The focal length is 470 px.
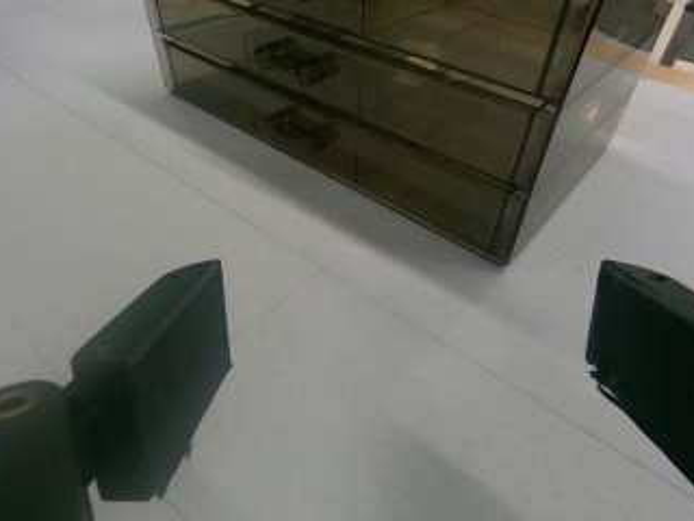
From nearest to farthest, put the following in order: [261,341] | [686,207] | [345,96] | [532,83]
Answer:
[532,83] < [261,341] < [345,96] < [686,207]

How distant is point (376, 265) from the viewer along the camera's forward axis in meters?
0.193

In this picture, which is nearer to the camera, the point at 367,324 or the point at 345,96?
the point at 367,324

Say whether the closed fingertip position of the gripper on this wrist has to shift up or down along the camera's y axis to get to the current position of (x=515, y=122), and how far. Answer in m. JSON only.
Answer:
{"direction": "up", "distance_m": 0.053}

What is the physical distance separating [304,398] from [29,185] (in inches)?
6.95

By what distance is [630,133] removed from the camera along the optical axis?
0.892ft

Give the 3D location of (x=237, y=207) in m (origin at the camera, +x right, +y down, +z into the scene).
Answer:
(-0.050, -0.024, 0.218)

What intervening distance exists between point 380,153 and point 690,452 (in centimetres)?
15.9

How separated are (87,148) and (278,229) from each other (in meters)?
0.124

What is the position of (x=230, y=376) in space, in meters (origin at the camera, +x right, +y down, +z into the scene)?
(-0.038, 0.038, 0.157)

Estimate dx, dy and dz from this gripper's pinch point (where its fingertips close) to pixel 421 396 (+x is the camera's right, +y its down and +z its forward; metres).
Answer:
(0.011, 0.038, 0.040)

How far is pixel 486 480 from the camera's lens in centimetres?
13.4

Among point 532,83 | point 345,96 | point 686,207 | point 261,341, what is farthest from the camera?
point 686,207

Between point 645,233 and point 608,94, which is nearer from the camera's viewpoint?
point 608,94

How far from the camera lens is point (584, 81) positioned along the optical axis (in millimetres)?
147

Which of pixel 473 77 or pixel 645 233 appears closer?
pixel 473 77

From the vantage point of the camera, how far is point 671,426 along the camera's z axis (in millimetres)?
73

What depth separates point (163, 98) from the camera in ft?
0.960

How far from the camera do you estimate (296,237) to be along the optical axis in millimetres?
204

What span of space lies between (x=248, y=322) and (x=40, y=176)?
14.3 cm

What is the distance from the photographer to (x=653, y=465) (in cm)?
13.7

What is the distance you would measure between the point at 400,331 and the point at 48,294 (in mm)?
132

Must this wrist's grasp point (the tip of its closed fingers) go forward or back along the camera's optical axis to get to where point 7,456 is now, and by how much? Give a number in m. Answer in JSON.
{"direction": "back", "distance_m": 0.059}

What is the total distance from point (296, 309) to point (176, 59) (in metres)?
0.184

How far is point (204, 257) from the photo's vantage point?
0.195 metres

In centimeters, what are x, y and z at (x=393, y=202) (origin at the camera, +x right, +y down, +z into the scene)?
(2.2, -2.6, 21.5)

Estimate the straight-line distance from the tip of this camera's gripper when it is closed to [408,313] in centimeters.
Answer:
6.6
